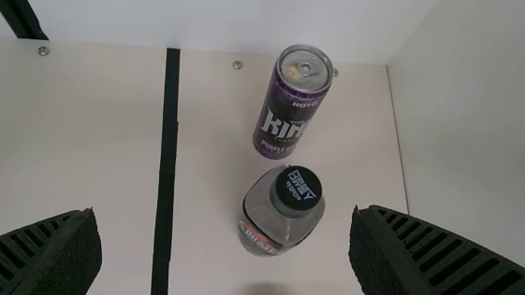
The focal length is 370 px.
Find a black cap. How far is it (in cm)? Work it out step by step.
Pixel: (298, 183)
Edge pixels: (275, 188), (321, 188)
Size in pixels = 321 - 275 = 46 px
Actual size ≈ 3.7 cm
Distance = focal length * actual size / size in pixels = 370 * 3.7 / 46 = 29.8 cm
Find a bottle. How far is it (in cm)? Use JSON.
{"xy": [283, 206], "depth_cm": 28.7}
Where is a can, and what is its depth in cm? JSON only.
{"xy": [303, 71], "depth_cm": 34.2}
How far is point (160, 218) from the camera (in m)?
0.43
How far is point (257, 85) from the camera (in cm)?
50.6
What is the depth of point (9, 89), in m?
0.46
